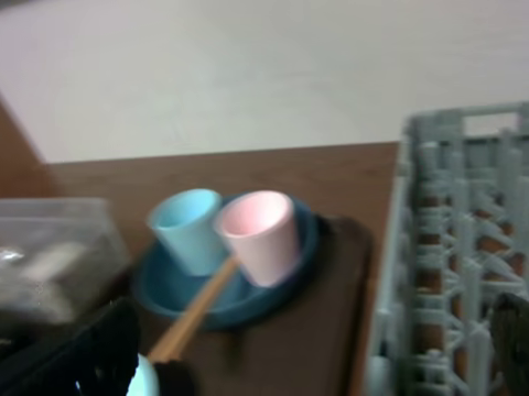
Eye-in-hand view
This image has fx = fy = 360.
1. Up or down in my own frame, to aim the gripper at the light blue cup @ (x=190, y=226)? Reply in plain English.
Move down.
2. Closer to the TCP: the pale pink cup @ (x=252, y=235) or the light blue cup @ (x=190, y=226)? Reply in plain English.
It would be the pale pink cup.
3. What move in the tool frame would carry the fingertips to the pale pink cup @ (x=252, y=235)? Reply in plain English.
Shift 5.2 cm to the left, 9.9 cm down and 21.3 cm forward.
